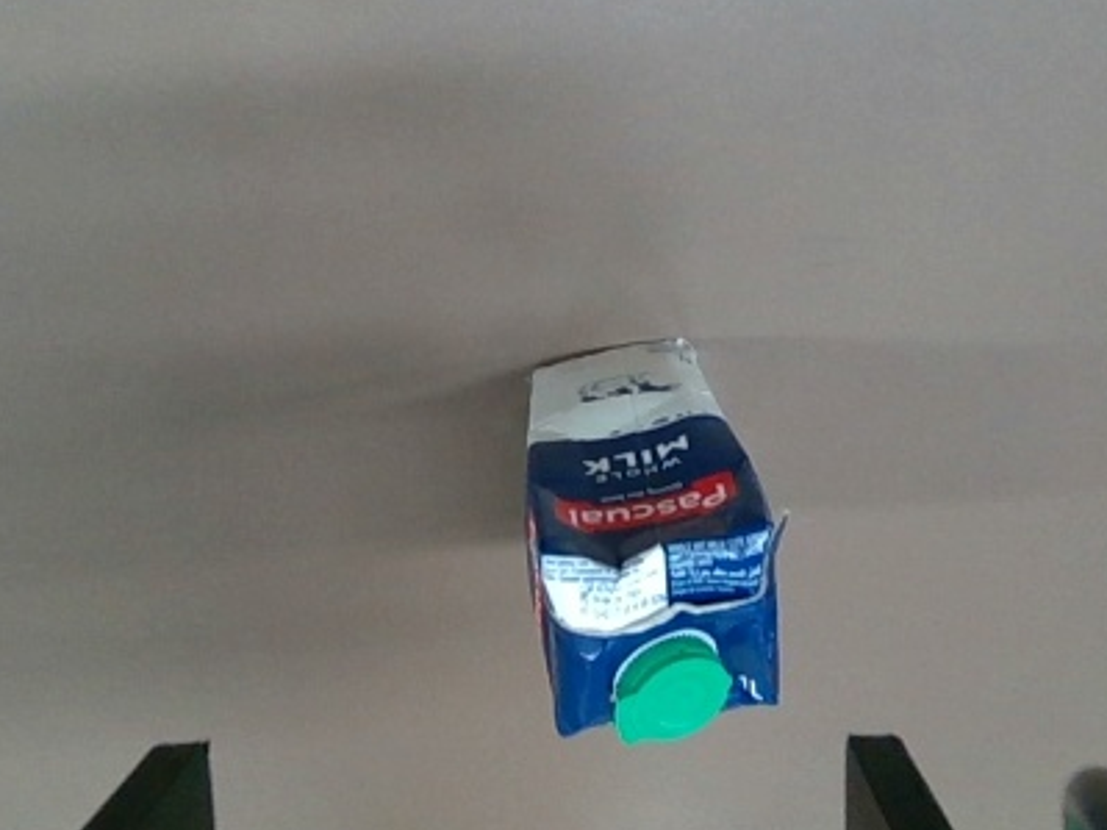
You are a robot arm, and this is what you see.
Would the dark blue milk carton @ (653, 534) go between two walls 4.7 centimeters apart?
no

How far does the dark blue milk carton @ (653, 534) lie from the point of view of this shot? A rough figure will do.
approximately 0.31 meters

